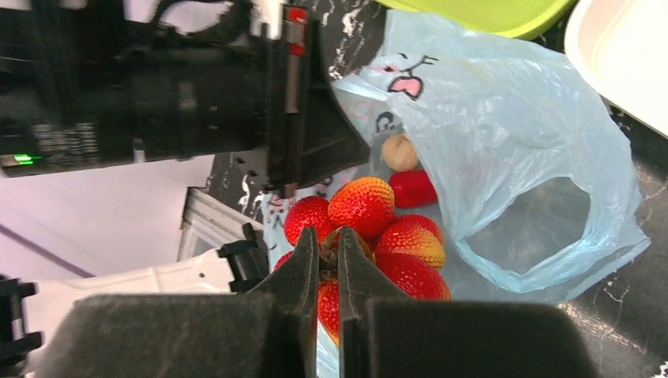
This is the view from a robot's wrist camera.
more distant: the point at x=55, y=193 or the point at x=130, y=142: the point at x=55, y=193
the point at x=105, y=321 range from camera: 32 millimetres
depth to the point at x=171, y=88: 148 millimetres
the point at x=423, y=89 or the point at x=295, y=300 in front: the point at x=295, y=300
lens-to-point at x=127, y=241 distance: 665 millimetres
point-to-point distance the point at x=127, y=241–the point at x=55, y=193: 156 millimetres
